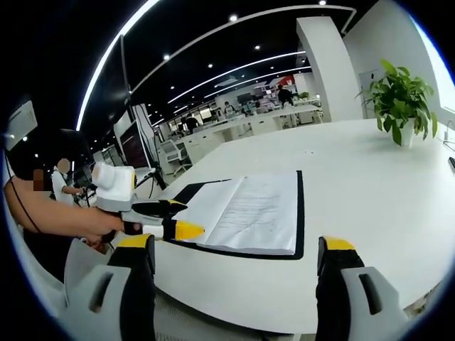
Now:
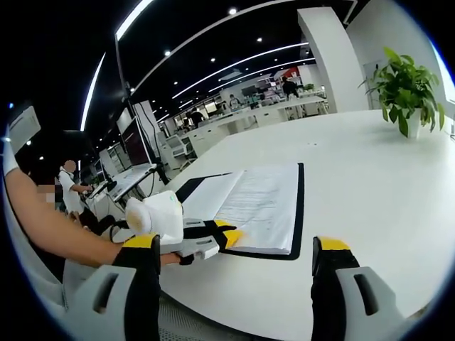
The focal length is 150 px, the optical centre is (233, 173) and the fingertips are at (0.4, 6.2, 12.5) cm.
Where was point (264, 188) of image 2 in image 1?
[264, 194]
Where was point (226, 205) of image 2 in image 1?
[229, 210]
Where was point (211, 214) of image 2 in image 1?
[214, 218]
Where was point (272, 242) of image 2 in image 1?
[276, 243]
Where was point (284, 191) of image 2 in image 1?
[285, 197]
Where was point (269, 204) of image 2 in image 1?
[271, 209]
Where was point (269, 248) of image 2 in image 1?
[274, 249]
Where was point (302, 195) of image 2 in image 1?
[302, 200]
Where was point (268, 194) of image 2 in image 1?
[269, 199]
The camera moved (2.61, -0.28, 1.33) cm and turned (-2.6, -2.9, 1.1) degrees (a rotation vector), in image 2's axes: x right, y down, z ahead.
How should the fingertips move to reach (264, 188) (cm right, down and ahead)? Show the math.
In image 1: (264, 194)
Lens distortion: small
Without the rotation = (264, 194) rotated by (2.6, 2.9, -1.1) degrees = (272, 187)
Disparity in x = 272 − 264 = 8 px, too small to triangulate
Depth ≈ 38.1 cm
Right of the camera = (x − centre x) × depth / focal length = (264 − 233) × 38.1 / 150 = 7.9 cm
Down from the camera = (y − centre y) × depth / focal length = (188 − 173) × 38.1 / 150 = 3.8 cm
From the fingertips = (right, down, depth) − fingertips = (7.9, 3.8, 38.1) − (0.4, 6.2, 12.5) = (7.5, -2.4, 25.6) cm
Would closing now pinch that exact spot? no
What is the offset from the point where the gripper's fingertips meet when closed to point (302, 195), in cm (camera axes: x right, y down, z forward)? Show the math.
In image 1: (302, 200)
Lens distortion: small
Without the rotation = (302, 200) rotated by (2.6, 2.9, -1.1) degrees = (311, 192)
Disparity in x = 311 − 302 = 9 px, too small to triangulate
Depth ≈ 31.4 cm
Right of the camera ≈ 15.6 cm
Down from the camera ≈ 5.0 cm
From the fingertips = (right, down, depth) − fingertips = (15.6, 5.0, 31.4) − (0.4, 6.2, 12.5) = (15.2, -1.2, 18.9) cm
Would closing now pinch that exact spot? no
